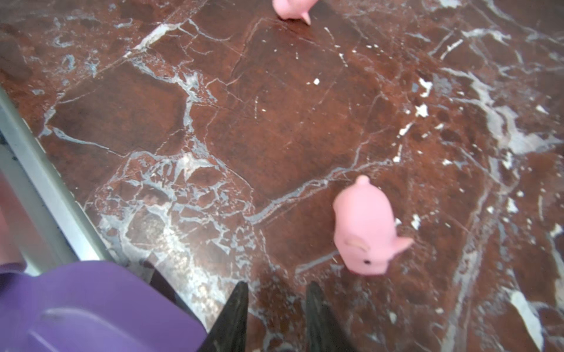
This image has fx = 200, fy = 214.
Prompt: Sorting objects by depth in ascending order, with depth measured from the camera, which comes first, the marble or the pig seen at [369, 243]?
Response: the pig

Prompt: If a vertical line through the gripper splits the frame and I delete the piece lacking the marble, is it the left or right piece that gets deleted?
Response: right

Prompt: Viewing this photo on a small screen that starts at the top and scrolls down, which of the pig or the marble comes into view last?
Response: the pig

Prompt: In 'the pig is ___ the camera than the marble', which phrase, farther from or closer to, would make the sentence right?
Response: closer to

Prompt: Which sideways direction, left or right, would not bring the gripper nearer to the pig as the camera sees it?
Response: left

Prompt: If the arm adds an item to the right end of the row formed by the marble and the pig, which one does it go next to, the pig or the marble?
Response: the pig

